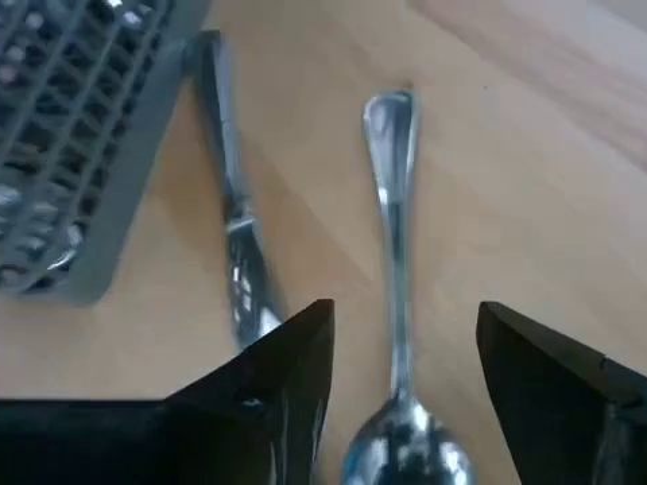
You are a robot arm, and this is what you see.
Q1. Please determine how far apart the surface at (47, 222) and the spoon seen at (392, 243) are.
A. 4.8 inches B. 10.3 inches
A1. A. 4.8 inches

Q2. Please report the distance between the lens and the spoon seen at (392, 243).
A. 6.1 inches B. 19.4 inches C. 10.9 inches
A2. A. 6.1 inches

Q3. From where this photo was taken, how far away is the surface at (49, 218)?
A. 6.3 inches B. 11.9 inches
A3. A. 6.3 inches

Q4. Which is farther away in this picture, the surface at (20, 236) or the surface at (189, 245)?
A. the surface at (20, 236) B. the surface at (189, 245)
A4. B. the surface at (189, 245)

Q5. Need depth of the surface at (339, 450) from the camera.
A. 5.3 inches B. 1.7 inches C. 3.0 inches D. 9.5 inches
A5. A. 5.3 inches

